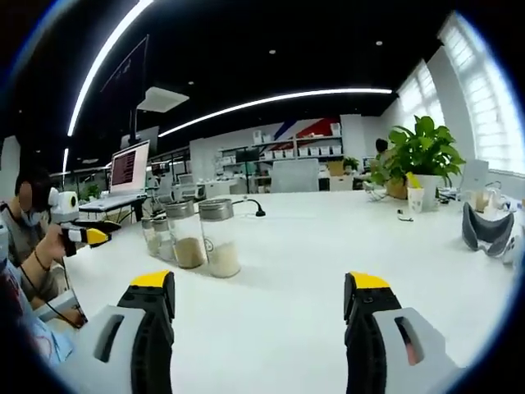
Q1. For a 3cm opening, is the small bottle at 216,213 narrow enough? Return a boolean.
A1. false

